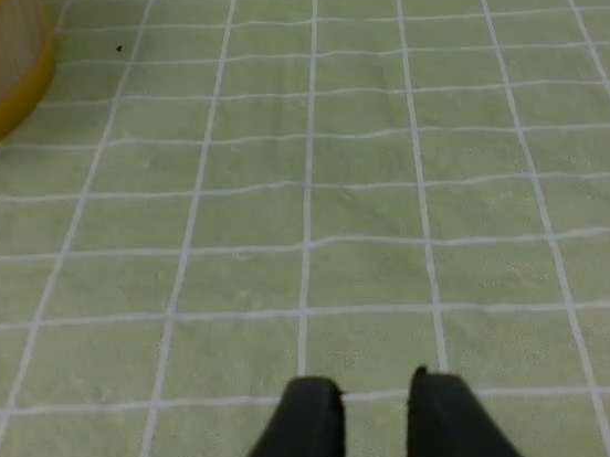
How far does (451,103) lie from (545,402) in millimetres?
193

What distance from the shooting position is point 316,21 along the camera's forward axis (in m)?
0.55

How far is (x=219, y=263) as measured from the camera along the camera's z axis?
0.39m

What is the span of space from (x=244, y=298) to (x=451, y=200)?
0.328 feet

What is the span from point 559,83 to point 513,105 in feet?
0.10

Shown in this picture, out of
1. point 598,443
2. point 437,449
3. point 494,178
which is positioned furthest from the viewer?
point 494,178

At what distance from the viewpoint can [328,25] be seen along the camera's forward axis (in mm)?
547

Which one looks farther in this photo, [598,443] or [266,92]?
[266,92]

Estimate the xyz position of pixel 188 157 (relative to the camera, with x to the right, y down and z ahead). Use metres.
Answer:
(-0.052, -0.032, 0.449)

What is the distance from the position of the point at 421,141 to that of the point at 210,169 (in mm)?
95

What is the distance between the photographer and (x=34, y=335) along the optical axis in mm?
362

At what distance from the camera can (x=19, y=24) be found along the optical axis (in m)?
0.47

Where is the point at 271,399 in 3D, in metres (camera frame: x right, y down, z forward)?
(-0.011, 0.056, 0.329)

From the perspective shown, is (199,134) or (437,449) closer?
(437,449)

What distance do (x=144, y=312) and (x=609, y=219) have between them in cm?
18.5

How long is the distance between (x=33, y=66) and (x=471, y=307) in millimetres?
254

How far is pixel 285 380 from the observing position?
13.23 inches

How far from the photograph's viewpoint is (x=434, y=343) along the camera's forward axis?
344 mm

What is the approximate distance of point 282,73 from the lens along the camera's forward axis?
50.6 centimetres

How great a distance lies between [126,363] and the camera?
34.7 cm

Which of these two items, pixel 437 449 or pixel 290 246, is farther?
pixel 290 246

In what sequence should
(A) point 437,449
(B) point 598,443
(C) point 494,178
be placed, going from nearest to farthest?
(A) point 437,449, (B) point 598,443, (C) point 494,178

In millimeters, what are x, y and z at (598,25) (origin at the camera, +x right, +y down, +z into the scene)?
(157, -109, 529)
